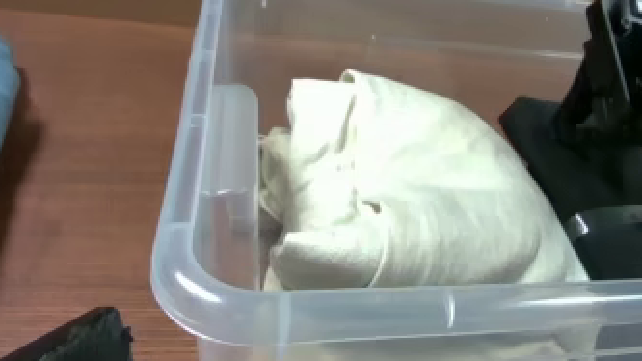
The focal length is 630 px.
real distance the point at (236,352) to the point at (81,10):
504 millimetres
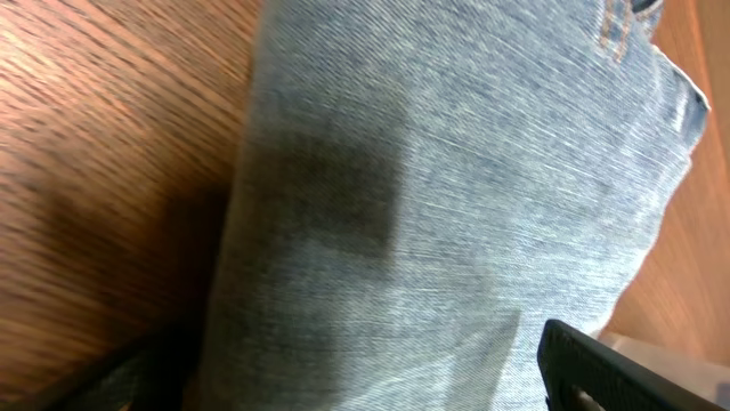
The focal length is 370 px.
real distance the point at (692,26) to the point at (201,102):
332 millimetres
